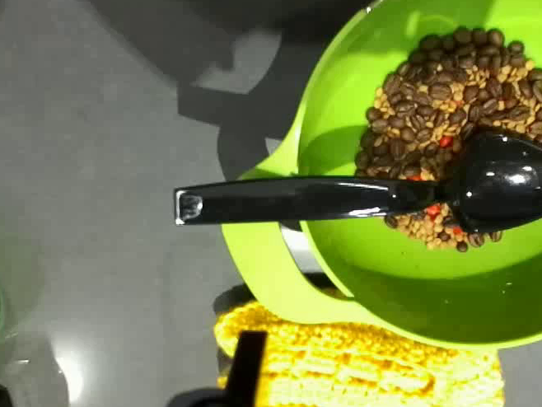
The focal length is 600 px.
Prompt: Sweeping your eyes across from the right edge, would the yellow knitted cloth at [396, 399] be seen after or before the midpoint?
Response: before

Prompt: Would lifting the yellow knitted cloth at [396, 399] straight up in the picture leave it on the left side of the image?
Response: no

